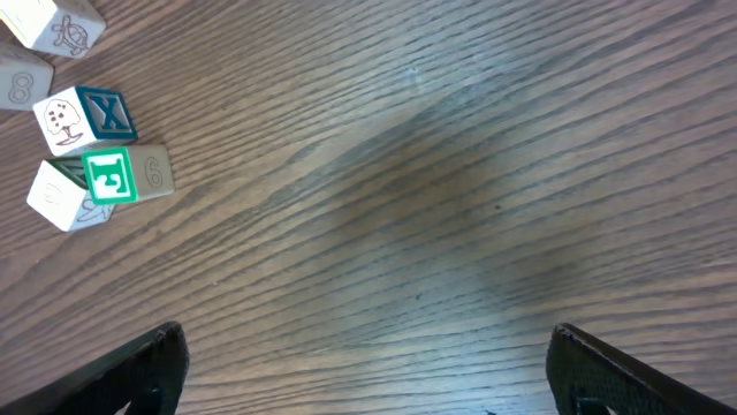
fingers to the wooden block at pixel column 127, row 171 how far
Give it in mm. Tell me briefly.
170 millimeters from the fingertips.
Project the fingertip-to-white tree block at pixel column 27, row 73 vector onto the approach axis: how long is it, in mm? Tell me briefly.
152 millimeters forward.
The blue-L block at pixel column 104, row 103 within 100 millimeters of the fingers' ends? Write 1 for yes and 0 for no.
0
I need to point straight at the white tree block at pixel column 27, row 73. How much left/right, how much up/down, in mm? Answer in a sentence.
Shift it 195 millimeters to the left and 52 millimeters up.
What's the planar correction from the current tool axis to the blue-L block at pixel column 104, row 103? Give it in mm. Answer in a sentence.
The alignment correction needed for the blue-L block at pixel column 104, row 103 in the gripper frame is 147 millimeters to the left and 37 millimeters up.
